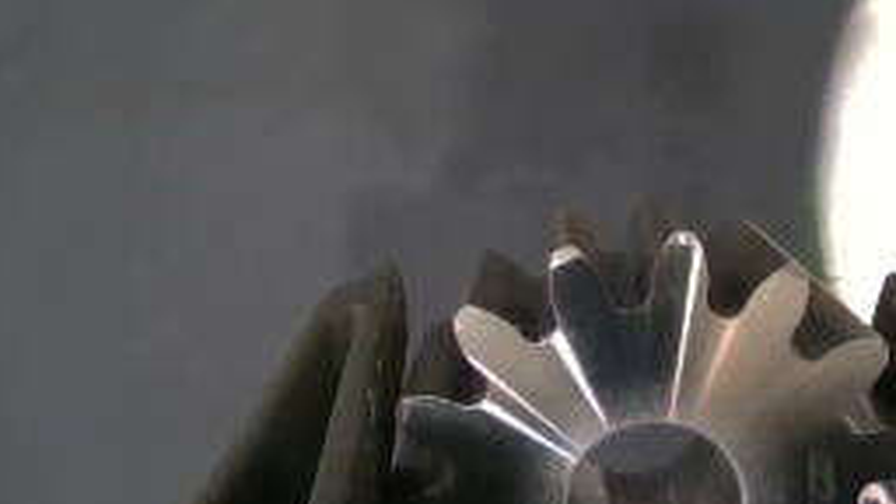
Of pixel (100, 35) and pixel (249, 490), pixel (249, 490) is higher.
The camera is 19.7 cm above the table.
